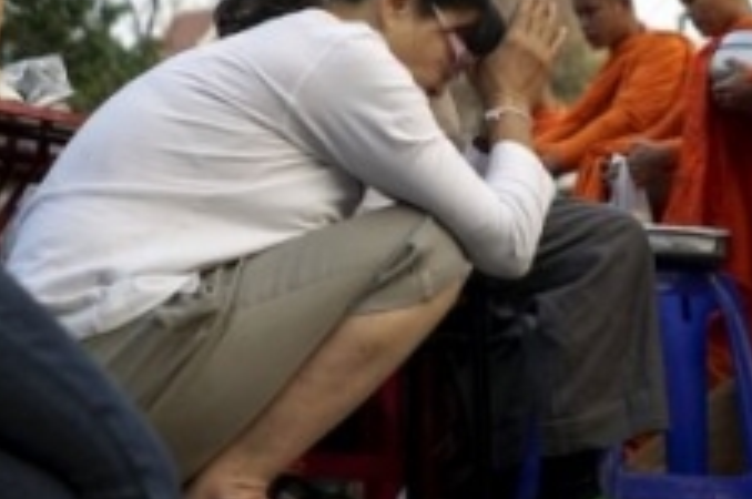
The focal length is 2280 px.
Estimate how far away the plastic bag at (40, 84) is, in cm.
644.1
